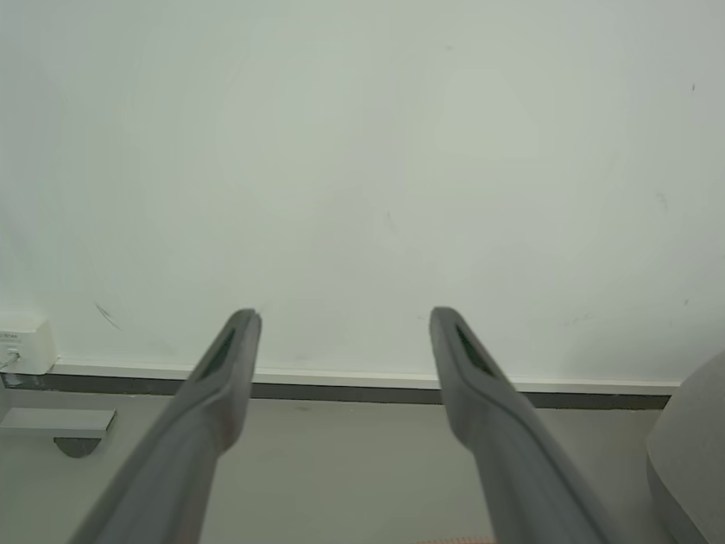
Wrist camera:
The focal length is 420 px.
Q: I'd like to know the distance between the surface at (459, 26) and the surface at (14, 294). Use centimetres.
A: ~80.3 cm
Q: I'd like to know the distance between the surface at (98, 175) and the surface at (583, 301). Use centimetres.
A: ~81.3 cm
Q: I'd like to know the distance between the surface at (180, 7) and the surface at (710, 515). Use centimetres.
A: ~91.3 cm
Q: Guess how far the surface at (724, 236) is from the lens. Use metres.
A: Somewhere near 0.718 m.
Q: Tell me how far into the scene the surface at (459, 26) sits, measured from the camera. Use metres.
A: Depth: 0.554 m.
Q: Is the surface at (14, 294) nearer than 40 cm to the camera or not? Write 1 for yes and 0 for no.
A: 0
